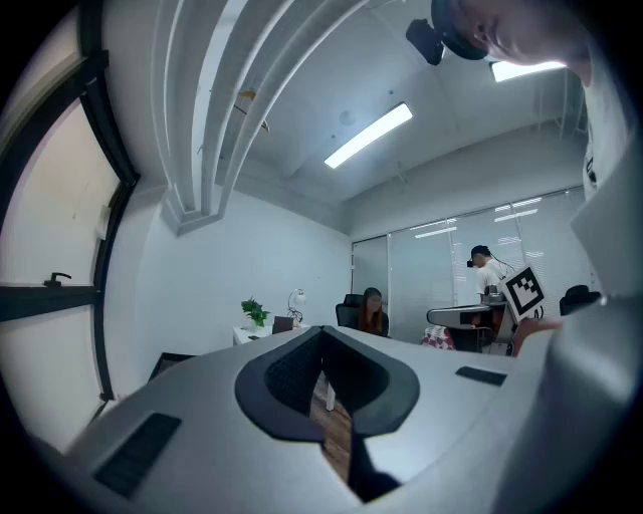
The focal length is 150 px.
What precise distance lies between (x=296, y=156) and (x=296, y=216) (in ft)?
3.532

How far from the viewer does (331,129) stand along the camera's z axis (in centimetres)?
181.7

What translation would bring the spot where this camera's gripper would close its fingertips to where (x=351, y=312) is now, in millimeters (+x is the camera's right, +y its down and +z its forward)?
(390, 704, 1785)

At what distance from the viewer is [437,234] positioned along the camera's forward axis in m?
2.208

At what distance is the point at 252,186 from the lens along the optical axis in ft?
7.856

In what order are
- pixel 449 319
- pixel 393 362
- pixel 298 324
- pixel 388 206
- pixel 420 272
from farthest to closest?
1. pixel 388 206
2. pixel 420 272
3. pixel 298 324
4. pixel 449 319
5. pixel 393 362

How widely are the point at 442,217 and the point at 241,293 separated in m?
3.405

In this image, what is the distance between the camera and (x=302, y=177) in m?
3.071

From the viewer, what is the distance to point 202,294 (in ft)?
5.358

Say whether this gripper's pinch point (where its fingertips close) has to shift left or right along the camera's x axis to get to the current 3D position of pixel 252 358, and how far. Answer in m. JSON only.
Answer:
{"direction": "left", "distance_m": 0.043}

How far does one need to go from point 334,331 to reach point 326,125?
2.523m

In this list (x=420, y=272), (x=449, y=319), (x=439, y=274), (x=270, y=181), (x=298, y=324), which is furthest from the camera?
(x=270, y=181)

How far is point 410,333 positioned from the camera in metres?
2.209

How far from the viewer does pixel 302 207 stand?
3065 millimetres

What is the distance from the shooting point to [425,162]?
2.290 metres

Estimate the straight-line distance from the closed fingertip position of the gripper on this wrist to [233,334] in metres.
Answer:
1.425

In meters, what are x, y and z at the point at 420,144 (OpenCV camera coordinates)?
(1.674, -1.869, 1.940)

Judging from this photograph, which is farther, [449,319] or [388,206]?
[388,206]

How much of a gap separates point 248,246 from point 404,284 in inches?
105.82

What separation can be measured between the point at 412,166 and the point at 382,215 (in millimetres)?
1185

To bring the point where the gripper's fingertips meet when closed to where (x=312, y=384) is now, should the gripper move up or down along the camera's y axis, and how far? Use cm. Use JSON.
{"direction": "down", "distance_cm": 3.6}

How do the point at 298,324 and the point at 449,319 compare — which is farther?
the point at 298,324

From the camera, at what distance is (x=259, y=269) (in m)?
2.191

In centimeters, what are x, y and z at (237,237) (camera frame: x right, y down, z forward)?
(-120.8, -25.7, 204.3)

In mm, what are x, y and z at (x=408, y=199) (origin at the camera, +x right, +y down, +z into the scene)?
(1745, -1114, 2683)

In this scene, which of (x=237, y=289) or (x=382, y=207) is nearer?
(x=237, y=289)

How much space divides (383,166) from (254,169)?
7.960 feet
